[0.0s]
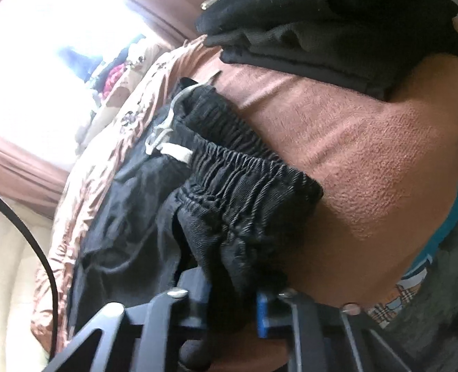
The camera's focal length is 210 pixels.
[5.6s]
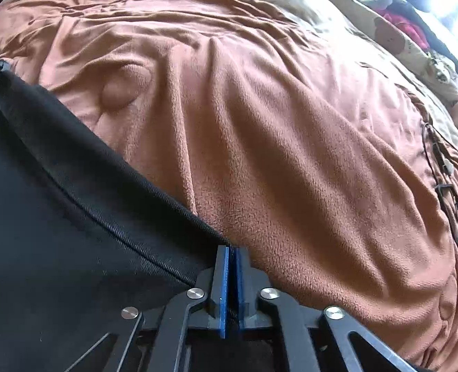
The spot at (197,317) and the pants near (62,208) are 12 cm apart.
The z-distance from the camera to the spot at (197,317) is 6 cm.
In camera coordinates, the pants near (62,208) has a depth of 11 cm.
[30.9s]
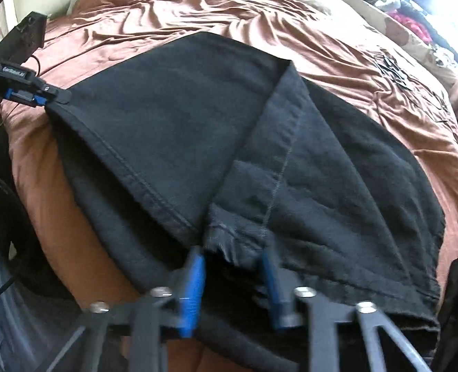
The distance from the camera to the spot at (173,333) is 6 cm.
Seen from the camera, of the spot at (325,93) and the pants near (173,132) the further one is the spot at (325,93).
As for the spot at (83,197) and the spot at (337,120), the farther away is the spot at (337,120).
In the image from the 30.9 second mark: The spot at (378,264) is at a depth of 12 cm.
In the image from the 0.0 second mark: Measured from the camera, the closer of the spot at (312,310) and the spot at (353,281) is the spot at (312,310).
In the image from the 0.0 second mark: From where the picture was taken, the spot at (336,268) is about 10 cm away.
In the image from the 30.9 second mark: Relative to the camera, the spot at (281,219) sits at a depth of 13 cm.
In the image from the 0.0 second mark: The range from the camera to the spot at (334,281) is 10 cm.
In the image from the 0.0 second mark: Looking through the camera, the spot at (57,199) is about 108 cm away.
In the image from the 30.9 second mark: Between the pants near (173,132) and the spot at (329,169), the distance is 12 cm.
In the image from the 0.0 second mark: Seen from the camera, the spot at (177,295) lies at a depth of 7 cm.
